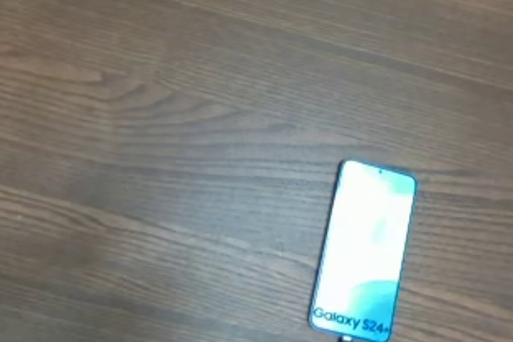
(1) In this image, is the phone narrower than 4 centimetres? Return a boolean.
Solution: false
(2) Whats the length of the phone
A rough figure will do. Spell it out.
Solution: sixteen centimetres
